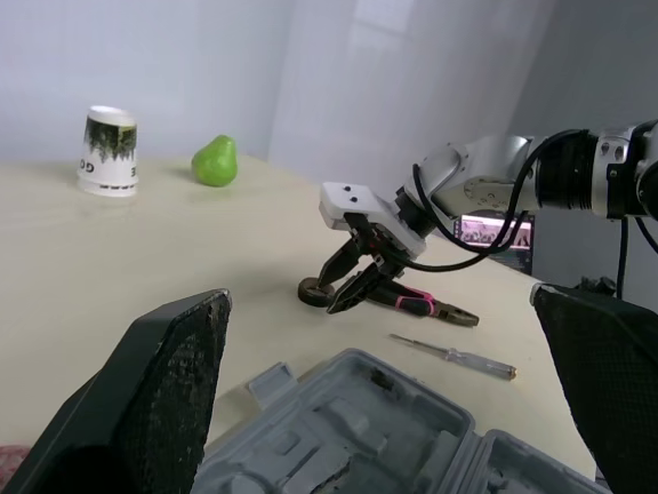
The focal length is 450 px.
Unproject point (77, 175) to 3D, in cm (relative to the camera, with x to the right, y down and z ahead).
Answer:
(-36.5, -10.4, 66.2)

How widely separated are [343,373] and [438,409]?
7.8 cm

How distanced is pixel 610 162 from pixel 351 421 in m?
0.257

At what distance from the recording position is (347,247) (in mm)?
456

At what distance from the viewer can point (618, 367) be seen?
0.070 meters

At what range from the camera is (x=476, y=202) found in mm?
386

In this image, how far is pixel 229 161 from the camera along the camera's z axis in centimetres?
75.9

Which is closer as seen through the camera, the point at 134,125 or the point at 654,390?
the point at 654,390

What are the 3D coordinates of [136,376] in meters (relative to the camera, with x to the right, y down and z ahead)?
(-0.027, 0.018, 0.062)

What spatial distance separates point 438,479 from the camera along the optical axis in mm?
272

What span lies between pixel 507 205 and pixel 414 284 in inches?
9.25

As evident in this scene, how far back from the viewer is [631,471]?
6.8cm

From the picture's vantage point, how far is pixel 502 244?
16.09 inches

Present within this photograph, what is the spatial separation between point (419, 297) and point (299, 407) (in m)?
0.256

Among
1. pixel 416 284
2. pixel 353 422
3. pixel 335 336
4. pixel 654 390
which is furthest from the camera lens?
pixel 416 284

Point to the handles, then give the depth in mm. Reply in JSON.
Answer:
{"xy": [415, 302], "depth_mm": 509}

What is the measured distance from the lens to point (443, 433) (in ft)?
1.015

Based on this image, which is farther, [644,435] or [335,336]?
[335,336]
